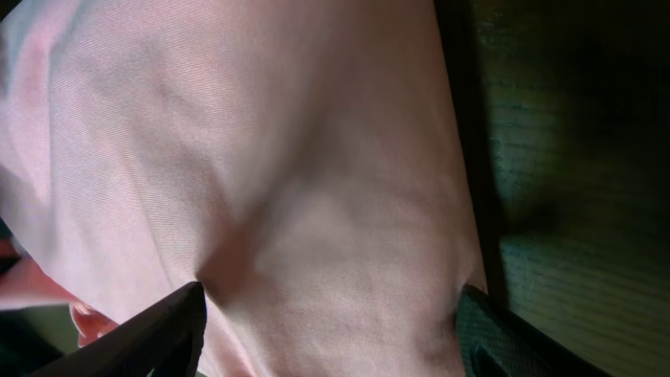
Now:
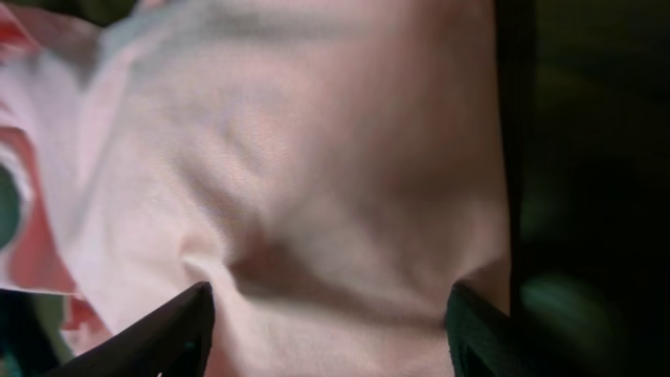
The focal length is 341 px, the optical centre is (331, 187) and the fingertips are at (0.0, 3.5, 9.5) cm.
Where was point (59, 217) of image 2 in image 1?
[30, 237]
